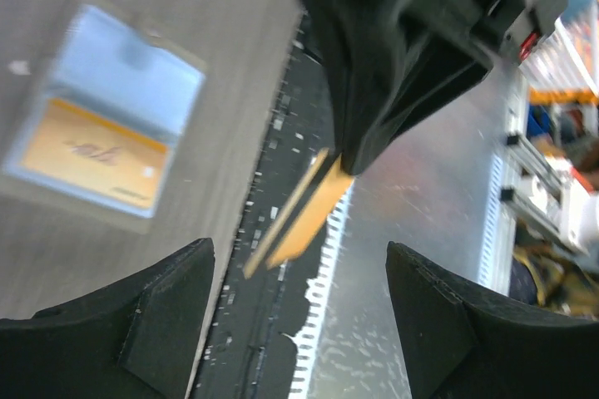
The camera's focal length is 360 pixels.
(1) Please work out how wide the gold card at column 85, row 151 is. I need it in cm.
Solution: Approximately 5.4cm.
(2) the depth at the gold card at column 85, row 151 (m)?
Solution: I'd say 0.254m.
